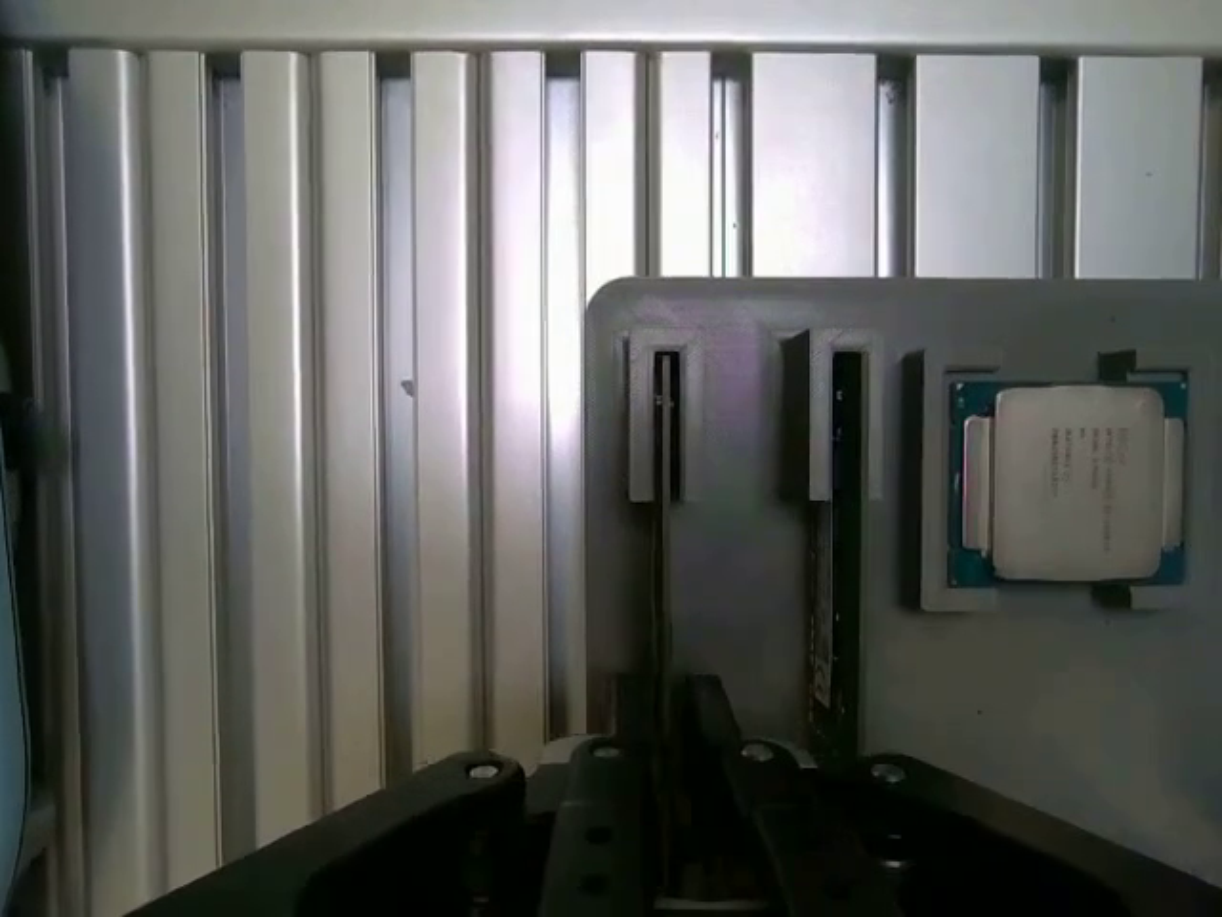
the table near x=287, y=383/the ram near x=663, y=501 farther from lens:
The table.
the square silver processor chip near x=1068, y=480 grasp width:
3.8 cm.
the ram near x=663, y=501 / the grey holder block near x=745, y=633 distance:
4.3 cm.
